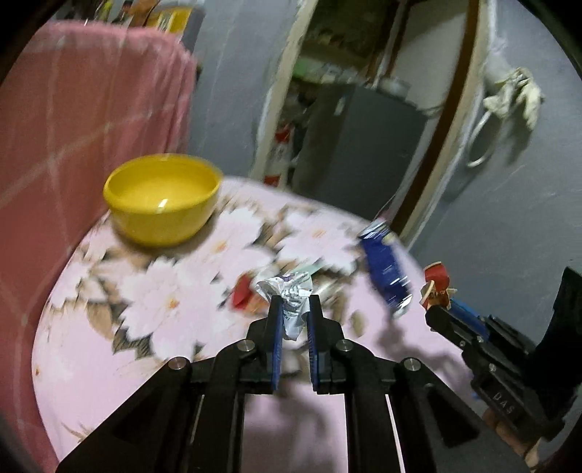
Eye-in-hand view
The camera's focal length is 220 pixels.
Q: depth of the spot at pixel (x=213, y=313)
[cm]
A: 18.2
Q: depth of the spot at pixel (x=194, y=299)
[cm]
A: 18.5
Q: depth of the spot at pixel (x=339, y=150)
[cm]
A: 100.1
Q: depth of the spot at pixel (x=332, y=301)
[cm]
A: 21.6
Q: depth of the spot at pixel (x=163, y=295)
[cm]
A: 17.3
